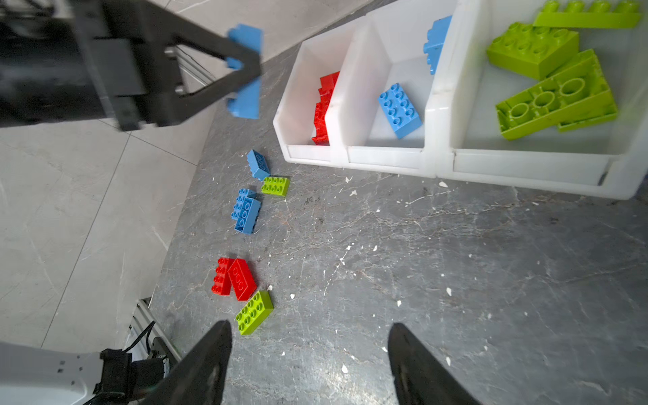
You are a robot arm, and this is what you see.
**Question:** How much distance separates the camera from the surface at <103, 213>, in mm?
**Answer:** 643

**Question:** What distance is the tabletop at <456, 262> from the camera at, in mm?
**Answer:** 223

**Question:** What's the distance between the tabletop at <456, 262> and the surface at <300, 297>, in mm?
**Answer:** 203

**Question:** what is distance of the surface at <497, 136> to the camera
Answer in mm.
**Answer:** 229

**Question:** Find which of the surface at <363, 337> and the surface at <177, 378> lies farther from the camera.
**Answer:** surface at <363, 337>

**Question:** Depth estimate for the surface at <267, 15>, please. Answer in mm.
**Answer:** 544

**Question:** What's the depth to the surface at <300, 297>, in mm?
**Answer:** 328

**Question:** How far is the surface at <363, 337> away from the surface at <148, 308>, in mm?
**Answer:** 678

